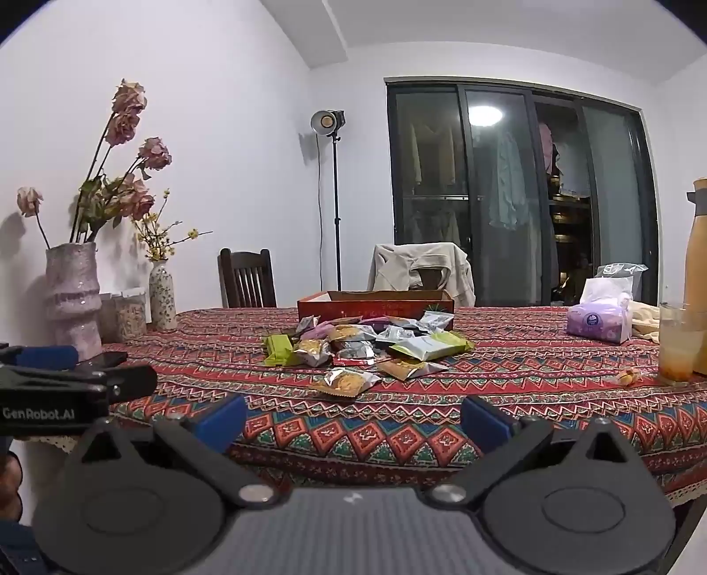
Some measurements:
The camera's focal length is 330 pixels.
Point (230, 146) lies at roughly 124.4 centimetres from the camera.
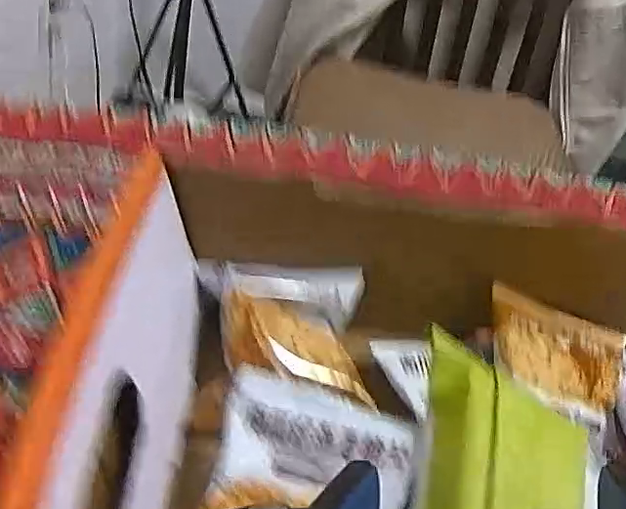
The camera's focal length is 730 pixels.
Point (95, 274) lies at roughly 20.2 centimetres from the camera.
